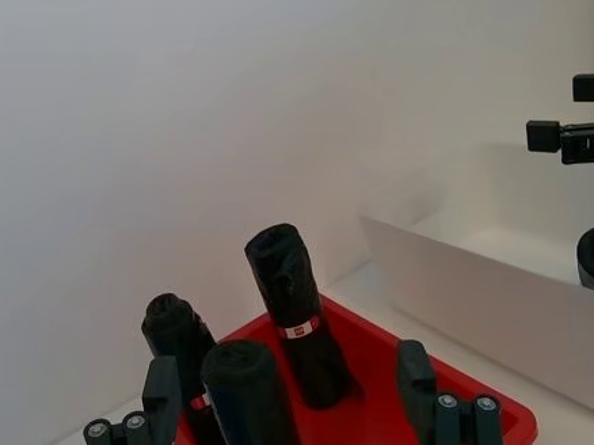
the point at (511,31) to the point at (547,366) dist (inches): 18.8
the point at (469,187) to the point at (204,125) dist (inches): 12.4
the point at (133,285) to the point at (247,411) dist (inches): 10.9
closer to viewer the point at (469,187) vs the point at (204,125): point at (204,125)
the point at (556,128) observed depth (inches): 12.8
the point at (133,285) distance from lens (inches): 20.5
